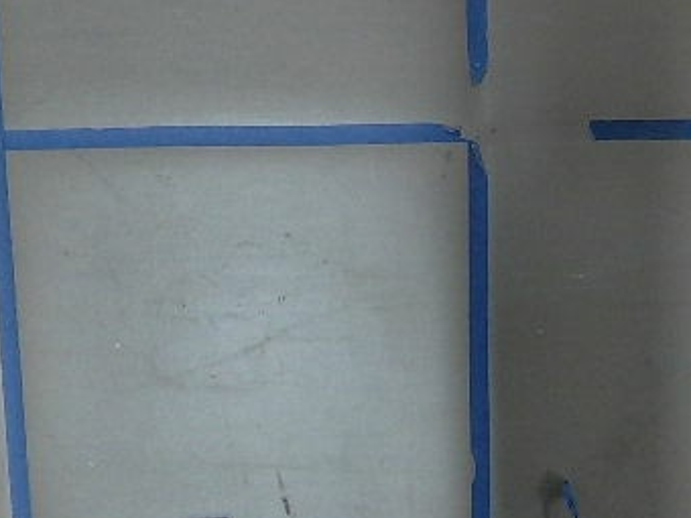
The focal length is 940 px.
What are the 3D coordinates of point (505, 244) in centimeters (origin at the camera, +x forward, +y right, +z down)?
(47.4, 8.1, -0.7)

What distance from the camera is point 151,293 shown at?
496 mm

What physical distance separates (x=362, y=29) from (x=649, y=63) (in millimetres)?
143

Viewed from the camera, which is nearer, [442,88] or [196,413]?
[442,88]

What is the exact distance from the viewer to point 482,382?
48.9 cm

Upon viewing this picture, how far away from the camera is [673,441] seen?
48.5 cm

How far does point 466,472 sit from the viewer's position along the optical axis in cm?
49.9

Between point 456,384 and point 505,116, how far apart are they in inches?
5.54

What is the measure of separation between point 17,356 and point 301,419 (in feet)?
0.49

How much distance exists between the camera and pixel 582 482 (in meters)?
0.49

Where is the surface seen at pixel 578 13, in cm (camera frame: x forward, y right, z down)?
(44.7, 11.4, -12.1)

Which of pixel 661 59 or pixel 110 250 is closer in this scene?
pixel 661 59

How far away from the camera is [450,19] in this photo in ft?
1.49

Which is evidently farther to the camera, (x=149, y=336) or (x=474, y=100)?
(x=149, y=336)

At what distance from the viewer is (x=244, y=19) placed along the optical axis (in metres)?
0.47

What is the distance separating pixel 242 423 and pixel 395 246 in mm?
122

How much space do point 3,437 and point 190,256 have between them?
0.14 meters

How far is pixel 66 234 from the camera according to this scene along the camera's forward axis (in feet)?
1.62

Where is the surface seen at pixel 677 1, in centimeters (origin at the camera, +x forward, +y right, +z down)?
(44.1, 16.2, -12.6)

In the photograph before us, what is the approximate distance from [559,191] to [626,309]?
0.07 meters

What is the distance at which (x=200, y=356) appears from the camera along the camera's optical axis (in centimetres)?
50.0
